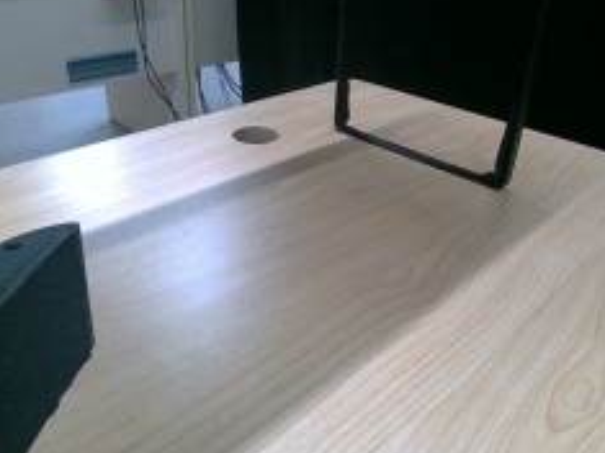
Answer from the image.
[request] What is the distance between the camera and the spot at [554, 155] (cm)?
[reply] 73.0 centimetres.
[request] At what distance from the camera does the spot at [263, 438] appear (cm)?
[reply] 31.5 centimetres.
[request] What's the camera's distance to the spot at [302, 9] (cm)?
[reply] 165.7 centimetres.
